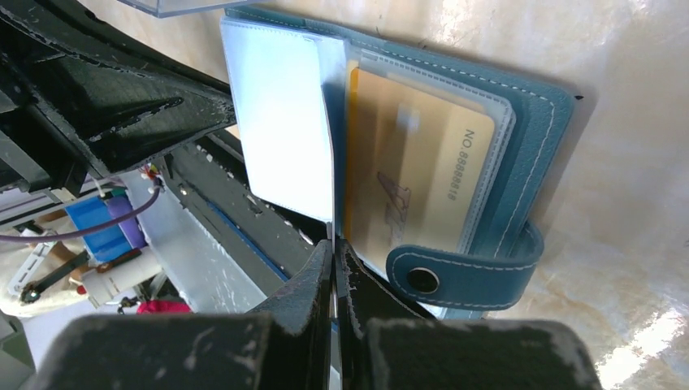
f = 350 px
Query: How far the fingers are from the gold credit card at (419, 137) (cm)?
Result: 5.9 cm
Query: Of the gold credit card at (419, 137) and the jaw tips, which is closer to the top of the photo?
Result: the gold credit card at (419, 137)
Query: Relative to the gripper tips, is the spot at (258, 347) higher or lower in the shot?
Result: lower
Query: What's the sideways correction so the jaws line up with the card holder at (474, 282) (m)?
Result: 0.041 m to the right
